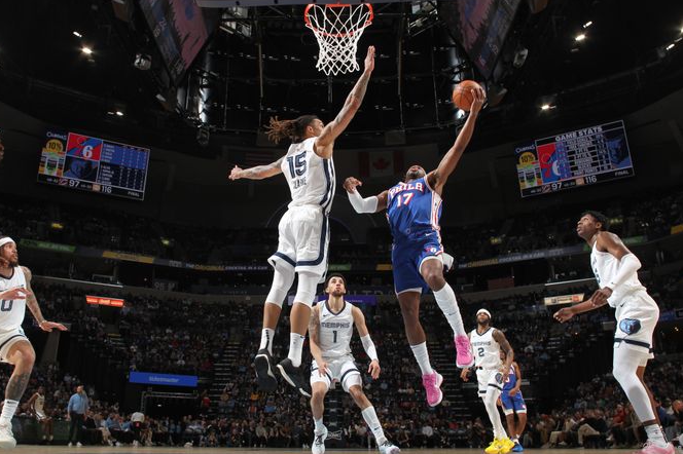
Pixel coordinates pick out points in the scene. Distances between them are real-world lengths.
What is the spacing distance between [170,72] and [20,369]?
12369 millimetres

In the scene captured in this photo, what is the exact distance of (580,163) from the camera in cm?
2902

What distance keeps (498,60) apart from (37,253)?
26397 mm

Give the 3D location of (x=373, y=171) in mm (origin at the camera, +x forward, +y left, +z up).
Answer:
(33912, -1838, 3213)

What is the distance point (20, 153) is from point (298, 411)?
20578 millimetres

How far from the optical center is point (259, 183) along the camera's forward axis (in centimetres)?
3747

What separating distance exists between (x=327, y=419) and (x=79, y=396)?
332 inches

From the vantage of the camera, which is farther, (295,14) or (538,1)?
(295,14)

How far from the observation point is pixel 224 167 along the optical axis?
34.8 meters

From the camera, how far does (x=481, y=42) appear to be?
56.9 feet

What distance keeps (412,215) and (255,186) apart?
103 ft

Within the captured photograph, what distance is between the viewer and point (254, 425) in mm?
21325

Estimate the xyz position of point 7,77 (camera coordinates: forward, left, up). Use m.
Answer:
(24.31, 14.10, 6.32)

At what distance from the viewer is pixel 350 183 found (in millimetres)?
6546

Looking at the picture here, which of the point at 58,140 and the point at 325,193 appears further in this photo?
the point at 58,140

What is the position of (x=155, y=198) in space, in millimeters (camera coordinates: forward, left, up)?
(35956, 11430, 1740)

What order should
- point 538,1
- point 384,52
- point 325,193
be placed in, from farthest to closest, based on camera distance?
1. point 384,52
2. point 538,1
3. point 325,193

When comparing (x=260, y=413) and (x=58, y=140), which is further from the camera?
(x=58, y=140)

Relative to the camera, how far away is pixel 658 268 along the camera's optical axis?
97.7 feet

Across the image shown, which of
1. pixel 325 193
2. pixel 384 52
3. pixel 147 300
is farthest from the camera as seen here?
pixel 147 300

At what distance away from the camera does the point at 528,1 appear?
1488 cm

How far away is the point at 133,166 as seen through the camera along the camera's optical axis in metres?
29.9

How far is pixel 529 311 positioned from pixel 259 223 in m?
16.8
